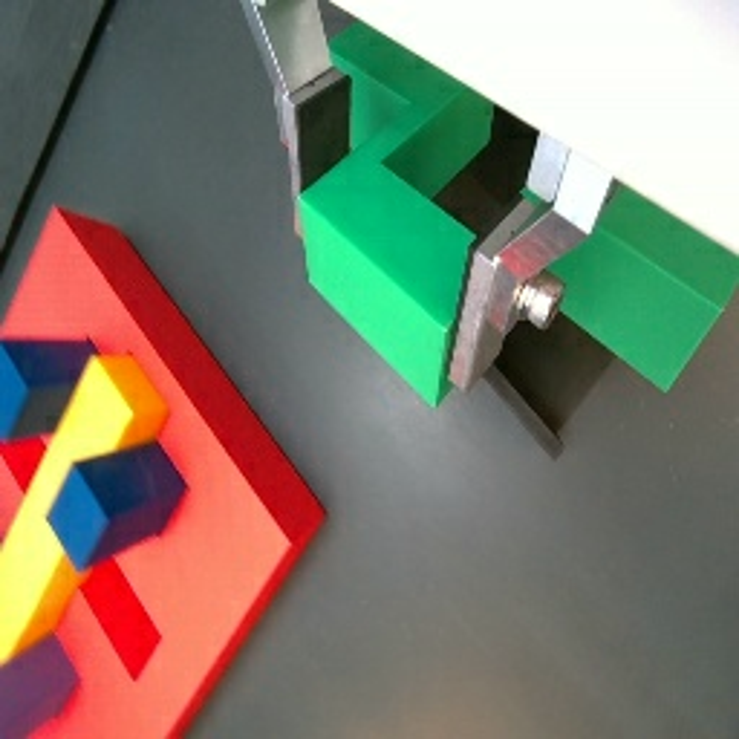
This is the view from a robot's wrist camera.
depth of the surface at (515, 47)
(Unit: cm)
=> 7.0
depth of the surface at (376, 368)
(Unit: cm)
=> 28.5
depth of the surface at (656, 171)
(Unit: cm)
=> 6.4
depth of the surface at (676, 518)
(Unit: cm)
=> 23.4
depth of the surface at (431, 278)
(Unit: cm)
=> 13.5
